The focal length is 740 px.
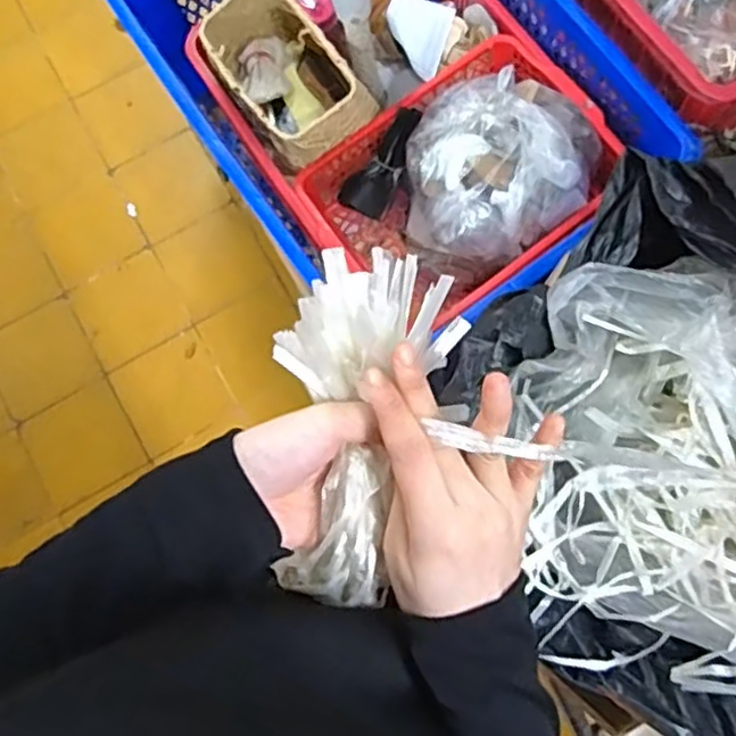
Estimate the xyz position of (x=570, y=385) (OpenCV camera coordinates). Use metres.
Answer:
(0.196, 0.015, 0.705)

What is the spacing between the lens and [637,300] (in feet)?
2.200

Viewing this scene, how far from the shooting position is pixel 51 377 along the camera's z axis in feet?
5.105

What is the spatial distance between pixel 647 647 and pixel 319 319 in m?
0.460

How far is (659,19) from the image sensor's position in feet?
2.900

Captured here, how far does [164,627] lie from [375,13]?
3.460 ft

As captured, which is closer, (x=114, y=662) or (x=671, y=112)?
(x=114, y=662)

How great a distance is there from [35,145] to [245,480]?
1.491 meters

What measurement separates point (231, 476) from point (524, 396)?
38.9cm

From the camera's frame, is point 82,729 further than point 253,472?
No

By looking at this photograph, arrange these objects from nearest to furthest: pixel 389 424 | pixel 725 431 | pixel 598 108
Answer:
1. pixel 389 424
2. pixel 725 431
3. pixel 598 108

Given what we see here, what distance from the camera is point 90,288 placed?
157.3 cm

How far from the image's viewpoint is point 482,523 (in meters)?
0.360

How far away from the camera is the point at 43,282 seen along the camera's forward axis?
1.570 metres

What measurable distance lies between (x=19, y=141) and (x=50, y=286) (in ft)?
1.081

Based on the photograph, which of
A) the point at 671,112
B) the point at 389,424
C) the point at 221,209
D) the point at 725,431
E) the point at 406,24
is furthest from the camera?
the point at 221,209

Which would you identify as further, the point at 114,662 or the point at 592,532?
the point at 592,532

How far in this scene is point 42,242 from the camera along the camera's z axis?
157.8 cm

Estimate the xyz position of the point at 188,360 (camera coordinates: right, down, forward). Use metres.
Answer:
(-0.365, -0.022, 1.557)

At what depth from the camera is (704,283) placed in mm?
661

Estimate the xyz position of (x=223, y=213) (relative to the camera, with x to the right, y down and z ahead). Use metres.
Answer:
(-0.306, -0.335, 1.588)

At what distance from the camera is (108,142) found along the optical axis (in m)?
1.585

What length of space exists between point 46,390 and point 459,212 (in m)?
0.991
